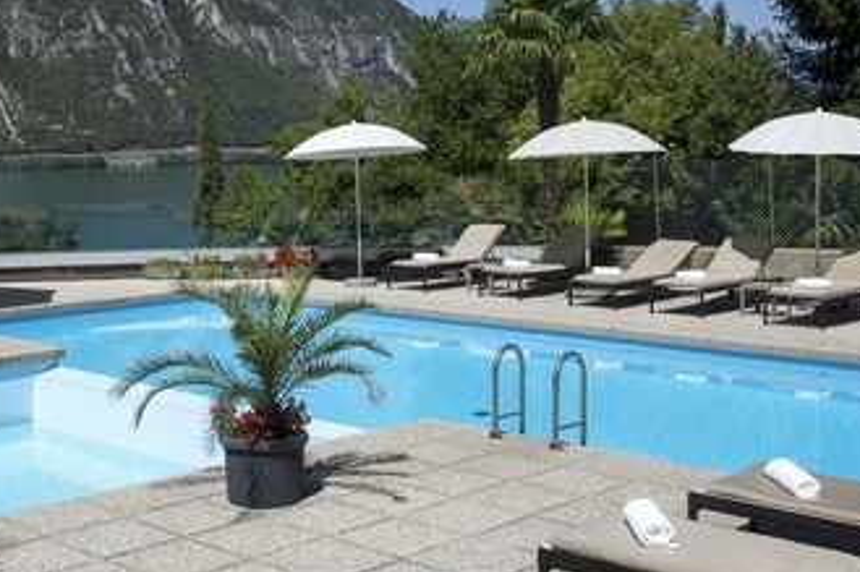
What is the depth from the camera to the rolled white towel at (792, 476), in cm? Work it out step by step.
Opposite edges: (767, 460), (820, 497)
Real size across the view ≈ 27.8 cm
Apparent size = √((820 − 767)² + (497 − 460)²) = 65 px
Focal length ≈ 1300 px
Distance = focal length × real size / apparent size = 1300 × 27.8 / 65 = 556.0 cm
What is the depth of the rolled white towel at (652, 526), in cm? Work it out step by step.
Opposite edges: (631, 499), (668, 548)
Real size across the view ≈ 22.9 cm
Apparent size = √((668 − 631)² + (548 − 499)²) = 61 px
Distance = focal length × real size / apparent size = 1300 × 22.9 / 61 = 488.0 cm
